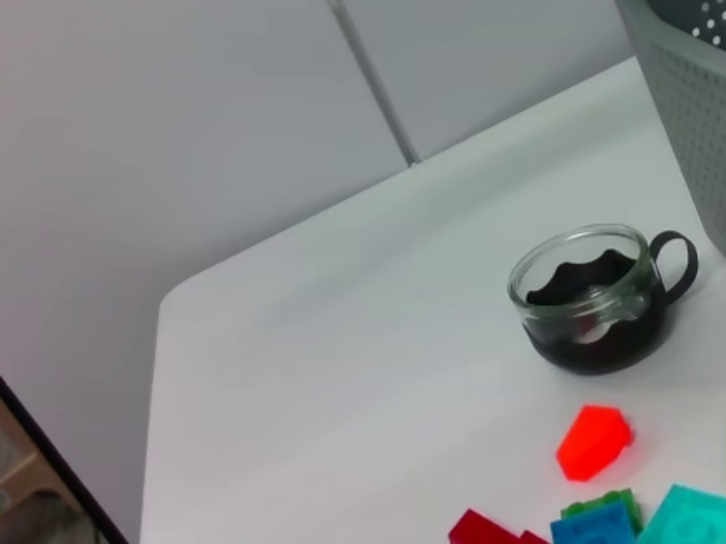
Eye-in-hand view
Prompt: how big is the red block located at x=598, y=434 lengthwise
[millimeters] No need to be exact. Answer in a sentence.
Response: The span of the red block located at x=598, y=434 along its longest direction is 36 mm.

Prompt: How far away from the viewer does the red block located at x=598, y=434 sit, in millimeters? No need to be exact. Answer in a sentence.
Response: Measured from the camera, the red block located at x=598, y=434 is 455 mm away.

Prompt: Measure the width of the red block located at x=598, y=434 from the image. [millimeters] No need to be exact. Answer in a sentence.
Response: Edge to edge, the red block located at x=598, y=434 spans 23 mm.

